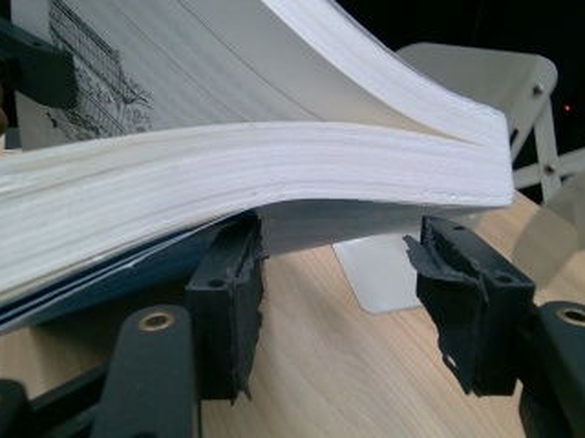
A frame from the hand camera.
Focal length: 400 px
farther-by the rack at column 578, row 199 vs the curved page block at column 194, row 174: 11.6 cm
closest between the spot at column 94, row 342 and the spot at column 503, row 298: the spot at column 503, row 298
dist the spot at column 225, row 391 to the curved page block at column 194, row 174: 5.6 cm
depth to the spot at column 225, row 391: 7.4 cm
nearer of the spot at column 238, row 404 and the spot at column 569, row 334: the spot at column 569, row 334
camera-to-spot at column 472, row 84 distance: 31.1 cm
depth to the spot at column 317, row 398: 24.2 cm
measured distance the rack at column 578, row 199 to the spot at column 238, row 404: 23.1 cm
